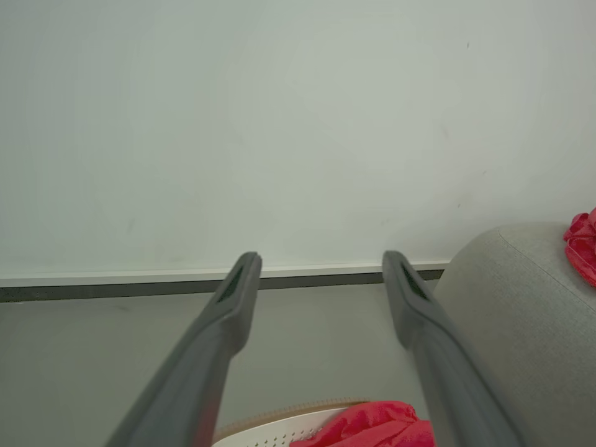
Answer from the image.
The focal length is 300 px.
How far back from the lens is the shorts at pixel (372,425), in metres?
0.357
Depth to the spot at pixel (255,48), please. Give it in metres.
0.494
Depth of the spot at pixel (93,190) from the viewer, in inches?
21.8
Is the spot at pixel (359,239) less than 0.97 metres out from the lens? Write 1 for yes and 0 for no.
1
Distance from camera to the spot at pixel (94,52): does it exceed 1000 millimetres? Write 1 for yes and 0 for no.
0
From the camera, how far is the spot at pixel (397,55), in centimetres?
54.1
